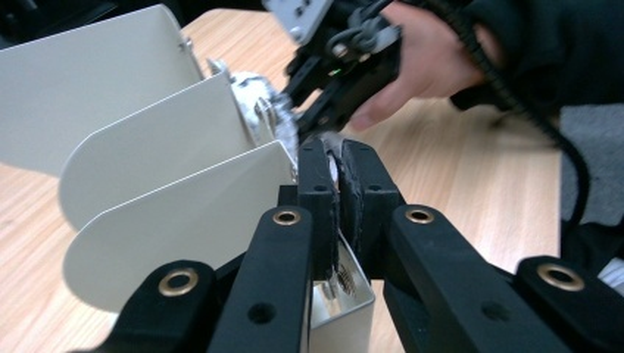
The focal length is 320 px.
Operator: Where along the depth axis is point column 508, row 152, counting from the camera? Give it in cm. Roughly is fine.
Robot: approx. 30 centimeters
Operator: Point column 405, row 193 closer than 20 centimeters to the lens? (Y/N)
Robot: N
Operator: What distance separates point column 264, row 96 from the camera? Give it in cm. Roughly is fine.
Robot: approx. 23 centimeters
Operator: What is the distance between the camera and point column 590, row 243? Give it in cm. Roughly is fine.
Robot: approx. 31 centimeters
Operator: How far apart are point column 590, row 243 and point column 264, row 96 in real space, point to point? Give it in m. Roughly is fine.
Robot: approx. 0.35 meters
